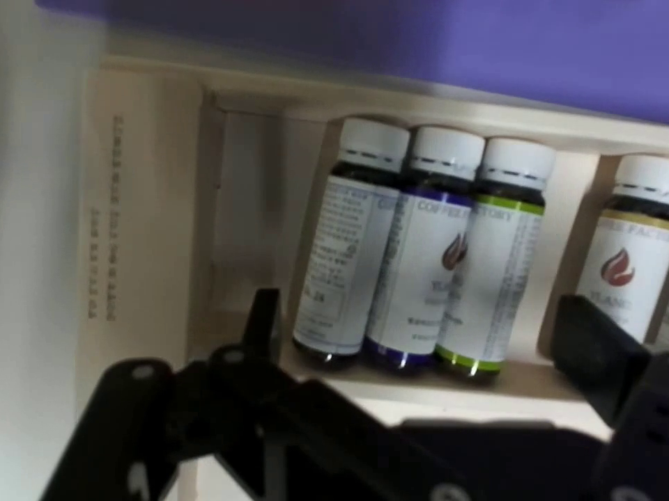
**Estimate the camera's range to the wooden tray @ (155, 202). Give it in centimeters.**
15.4

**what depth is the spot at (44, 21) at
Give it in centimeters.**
17.2

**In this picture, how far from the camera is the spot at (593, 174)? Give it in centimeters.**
18.1

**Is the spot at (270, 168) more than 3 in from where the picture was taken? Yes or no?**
Yes

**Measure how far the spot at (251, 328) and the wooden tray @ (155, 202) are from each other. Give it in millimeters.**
53

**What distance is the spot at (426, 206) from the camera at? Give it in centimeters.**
16.1

